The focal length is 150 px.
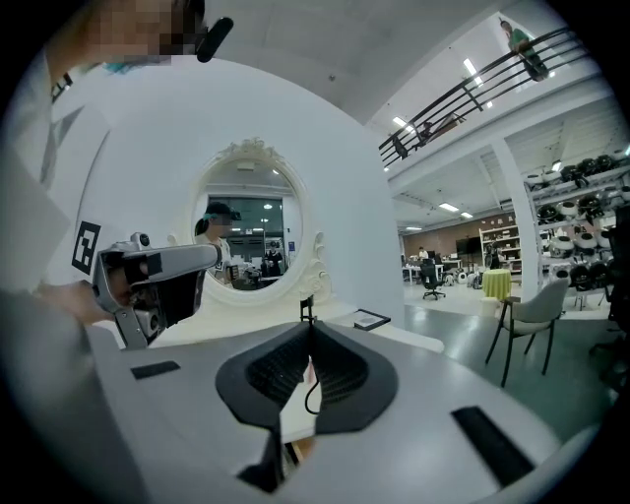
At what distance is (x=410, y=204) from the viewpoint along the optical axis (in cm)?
344.8

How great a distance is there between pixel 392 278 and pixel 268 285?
2.313 ft

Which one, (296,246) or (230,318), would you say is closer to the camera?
(230,318)

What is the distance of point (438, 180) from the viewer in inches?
88.80

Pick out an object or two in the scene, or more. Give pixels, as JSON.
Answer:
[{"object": "oval white-framed mirror", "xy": [251, 231]}]

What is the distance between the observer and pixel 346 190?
739 mm

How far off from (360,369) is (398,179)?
3.31 m

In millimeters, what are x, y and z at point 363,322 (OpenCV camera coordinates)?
(194, 298, 563)

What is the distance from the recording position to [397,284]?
85.4 centimetres

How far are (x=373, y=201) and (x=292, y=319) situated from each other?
0.76 meters

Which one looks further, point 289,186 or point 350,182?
point 350,182

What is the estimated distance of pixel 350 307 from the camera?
56.3 centimetres

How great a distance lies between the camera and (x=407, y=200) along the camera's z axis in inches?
127.32

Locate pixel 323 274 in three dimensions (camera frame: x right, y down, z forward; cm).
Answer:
(2.8, 10.2, 62.6)

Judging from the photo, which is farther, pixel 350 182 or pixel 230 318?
pixel 350 182

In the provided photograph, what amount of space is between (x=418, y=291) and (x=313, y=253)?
4316 mm

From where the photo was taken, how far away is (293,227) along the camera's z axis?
63.8cm

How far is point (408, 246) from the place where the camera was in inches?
177.54
